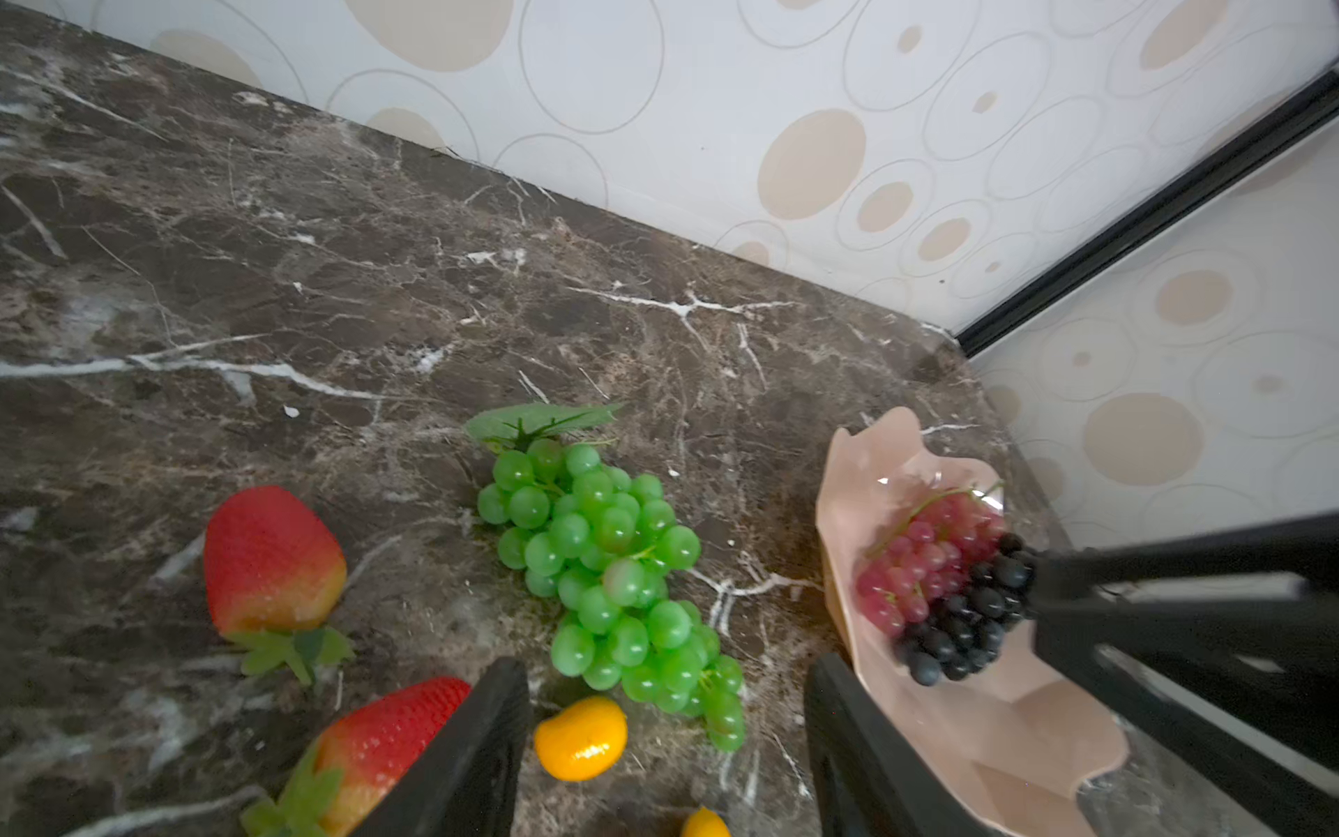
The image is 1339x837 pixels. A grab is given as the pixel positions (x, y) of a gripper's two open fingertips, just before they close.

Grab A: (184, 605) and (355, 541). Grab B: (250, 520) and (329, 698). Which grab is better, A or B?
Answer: A

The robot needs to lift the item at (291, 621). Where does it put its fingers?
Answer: [[175, 632], [367, 545]]

